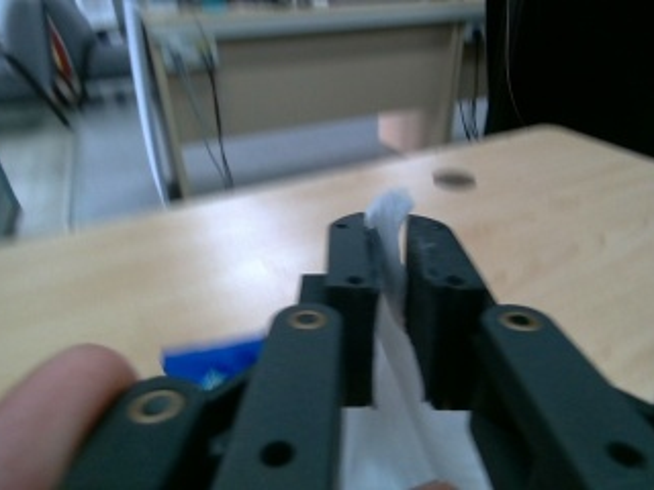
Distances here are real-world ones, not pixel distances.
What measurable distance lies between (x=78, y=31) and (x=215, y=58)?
2379 millimetres

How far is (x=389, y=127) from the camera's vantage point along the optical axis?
233.3 cm

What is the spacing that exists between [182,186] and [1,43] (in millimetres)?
2066

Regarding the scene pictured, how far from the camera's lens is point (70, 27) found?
3.14 m

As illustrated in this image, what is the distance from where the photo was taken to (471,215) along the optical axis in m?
0.43

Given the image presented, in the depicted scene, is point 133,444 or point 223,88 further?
point 223,88

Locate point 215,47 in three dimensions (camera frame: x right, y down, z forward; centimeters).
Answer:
(-36.0, -63.9, 144.5)

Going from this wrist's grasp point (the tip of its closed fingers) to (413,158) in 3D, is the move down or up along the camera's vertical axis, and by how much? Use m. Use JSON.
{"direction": "up", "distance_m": 0.112}

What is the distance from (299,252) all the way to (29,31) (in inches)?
130.43

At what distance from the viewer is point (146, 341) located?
11.84 inches

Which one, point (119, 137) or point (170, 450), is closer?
point (170, 450)

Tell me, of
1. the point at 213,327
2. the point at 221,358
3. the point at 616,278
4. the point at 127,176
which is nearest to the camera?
the point at 221,358

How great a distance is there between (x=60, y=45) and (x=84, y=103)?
0.40m

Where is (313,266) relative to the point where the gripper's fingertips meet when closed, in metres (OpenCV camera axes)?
(-0.024, 0.016, 0.257)

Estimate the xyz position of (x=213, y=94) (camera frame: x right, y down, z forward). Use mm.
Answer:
(-379, -504, 1499)

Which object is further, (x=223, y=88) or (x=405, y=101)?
(x=405, y=101)

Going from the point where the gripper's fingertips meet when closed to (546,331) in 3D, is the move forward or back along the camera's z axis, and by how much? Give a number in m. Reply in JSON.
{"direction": "back", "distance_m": 0.043}

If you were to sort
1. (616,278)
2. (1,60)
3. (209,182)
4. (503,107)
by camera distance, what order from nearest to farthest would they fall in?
(616,278), (503,107), (209,182), (1,60)

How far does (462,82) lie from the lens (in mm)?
1903

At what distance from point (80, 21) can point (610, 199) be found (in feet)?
12.27

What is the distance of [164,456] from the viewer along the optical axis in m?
0.05

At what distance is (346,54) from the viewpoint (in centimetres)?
163.5

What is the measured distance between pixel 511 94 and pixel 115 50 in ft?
10.02

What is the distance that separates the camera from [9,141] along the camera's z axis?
8.828 ft

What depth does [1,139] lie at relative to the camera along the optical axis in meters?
2.72

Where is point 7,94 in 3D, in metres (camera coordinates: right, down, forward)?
(-1.917, -0.902, 2.703)

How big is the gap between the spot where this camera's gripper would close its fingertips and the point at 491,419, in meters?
0.05
